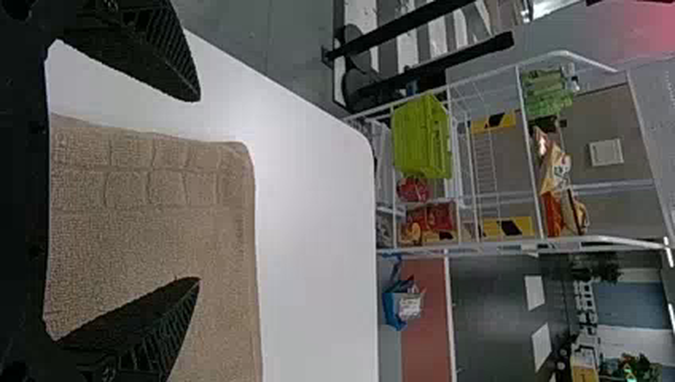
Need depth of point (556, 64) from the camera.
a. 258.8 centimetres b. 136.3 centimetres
b.
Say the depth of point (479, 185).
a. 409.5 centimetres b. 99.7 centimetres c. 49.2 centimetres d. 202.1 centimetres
d.
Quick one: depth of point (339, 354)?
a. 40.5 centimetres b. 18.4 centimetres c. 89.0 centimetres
a.
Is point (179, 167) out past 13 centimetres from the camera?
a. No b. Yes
b.
